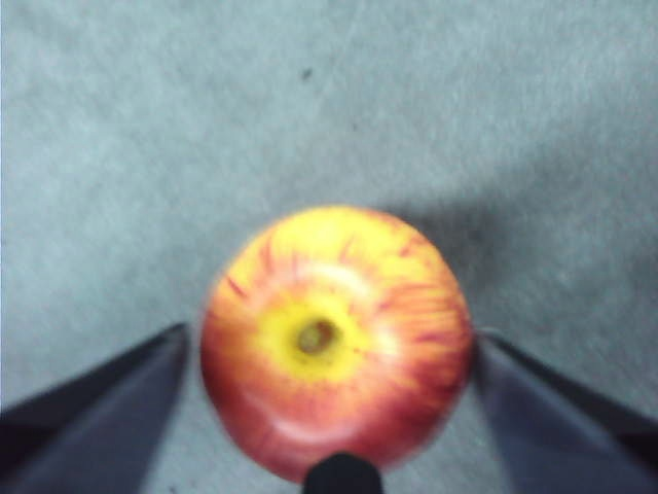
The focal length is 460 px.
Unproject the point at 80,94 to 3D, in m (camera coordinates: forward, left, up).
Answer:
(0.178, 0.098, 0.058)

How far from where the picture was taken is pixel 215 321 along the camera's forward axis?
0.358 ft

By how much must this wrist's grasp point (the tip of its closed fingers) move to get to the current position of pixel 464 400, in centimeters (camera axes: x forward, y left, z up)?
(2.3, -4.3, -2.6)

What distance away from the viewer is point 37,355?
173mm

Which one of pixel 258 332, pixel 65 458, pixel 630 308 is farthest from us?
pixel 630 308

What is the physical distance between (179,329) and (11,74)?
14.0 centimetres

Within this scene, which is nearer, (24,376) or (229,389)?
(229,389)

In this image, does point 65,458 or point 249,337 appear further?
point 249,337

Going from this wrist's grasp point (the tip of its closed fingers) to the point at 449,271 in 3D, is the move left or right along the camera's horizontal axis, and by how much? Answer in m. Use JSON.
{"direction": "right", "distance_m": 0.026}

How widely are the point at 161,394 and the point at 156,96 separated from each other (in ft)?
0.379

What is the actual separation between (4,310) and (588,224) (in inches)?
8.39

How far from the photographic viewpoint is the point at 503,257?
158 millimetres

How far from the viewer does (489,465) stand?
0.154 m

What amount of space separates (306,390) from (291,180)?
8.6 cm

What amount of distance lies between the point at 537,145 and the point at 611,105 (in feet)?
0.091

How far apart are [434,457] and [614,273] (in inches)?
3.37

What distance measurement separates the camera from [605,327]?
0.153 metres

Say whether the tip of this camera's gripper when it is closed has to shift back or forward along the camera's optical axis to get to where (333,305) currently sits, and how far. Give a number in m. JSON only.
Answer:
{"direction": "back", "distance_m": 0.034}

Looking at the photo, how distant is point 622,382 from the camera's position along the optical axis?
0.498 ft

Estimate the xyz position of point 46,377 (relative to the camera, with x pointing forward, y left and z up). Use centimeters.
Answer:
(17.2, 10.7, -4.9)

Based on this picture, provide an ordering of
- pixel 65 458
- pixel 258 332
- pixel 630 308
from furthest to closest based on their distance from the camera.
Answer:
pixel 630 308 > pixel 258 332 > pixel 65 458

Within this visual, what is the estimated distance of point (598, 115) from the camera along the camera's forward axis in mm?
158

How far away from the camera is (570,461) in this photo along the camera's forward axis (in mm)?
89

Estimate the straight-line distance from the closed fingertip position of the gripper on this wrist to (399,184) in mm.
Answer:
60

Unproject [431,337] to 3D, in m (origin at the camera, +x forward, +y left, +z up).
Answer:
(0.098, -0.020, -0.019)

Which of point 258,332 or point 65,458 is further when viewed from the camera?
point 258,332

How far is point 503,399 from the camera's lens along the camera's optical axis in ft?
0.370
